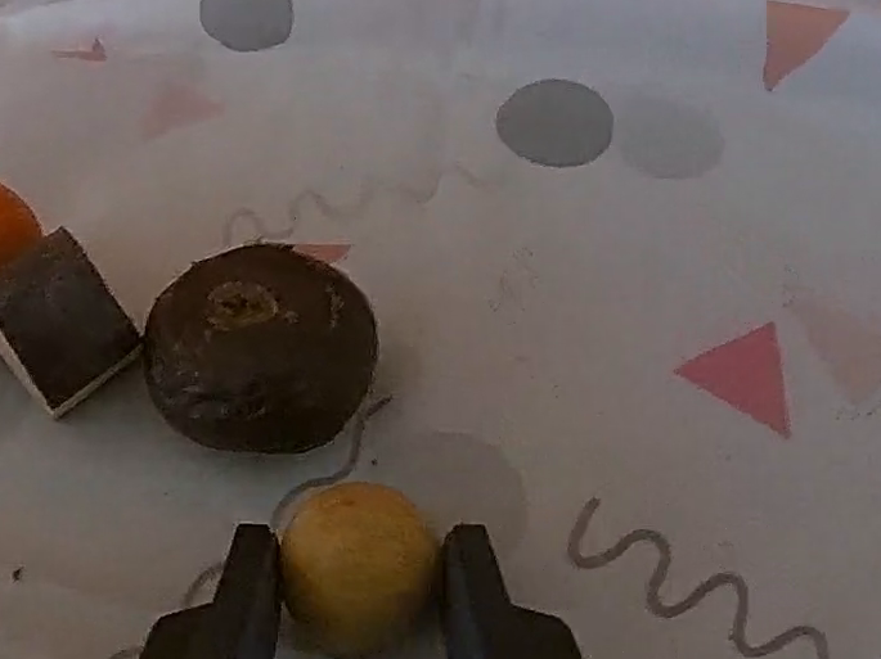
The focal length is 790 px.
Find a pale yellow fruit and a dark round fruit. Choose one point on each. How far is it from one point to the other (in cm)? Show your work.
Pale yellow fruit: at (358, 544), depth ≈ 11.0 cm
Dark round fruit: at (257, 341), depth ≈ 13.6 cm
Offset across the image ≈ 3.3 cm
Depth offset = 13.6 - 11.0 = 2.6 cm
Distance = √(offset across the image² + depth offset²) = √(3.3² + 2.6²) = 4.2 cm
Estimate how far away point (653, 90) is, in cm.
19.7
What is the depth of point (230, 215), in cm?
18.6
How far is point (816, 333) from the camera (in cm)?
14.8
